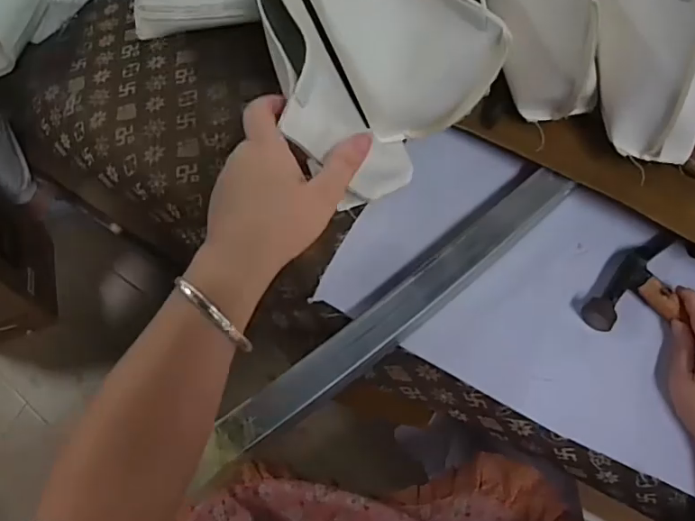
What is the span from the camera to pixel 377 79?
0.405m

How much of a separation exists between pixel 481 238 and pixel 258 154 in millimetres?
202

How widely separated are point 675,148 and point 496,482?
16.50 inches

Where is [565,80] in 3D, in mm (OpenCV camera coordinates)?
(176, -142, 402)

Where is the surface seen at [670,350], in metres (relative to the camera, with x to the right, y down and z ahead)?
(0.273, 0.076, 0.407)

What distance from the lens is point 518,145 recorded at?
1.554 feet

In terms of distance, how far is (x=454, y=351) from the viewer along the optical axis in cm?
43.1

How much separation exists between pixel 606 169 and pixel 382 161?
20.7cm

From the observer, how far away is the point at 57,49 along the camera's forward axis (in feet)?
1.948

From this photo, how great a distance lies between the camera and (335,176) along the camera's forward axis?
0.341 m

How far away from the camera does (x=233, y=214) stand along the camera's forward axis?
327 millimetres

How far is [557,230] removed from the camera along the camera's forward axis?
460mm

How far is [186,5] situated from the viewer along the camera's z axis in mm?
492

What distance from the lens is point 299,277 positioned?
1.563 feet

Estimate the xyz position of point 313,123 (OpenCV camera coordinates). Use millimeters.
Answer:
(-22, -92, 367)

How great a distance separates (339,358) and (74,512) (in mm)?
212
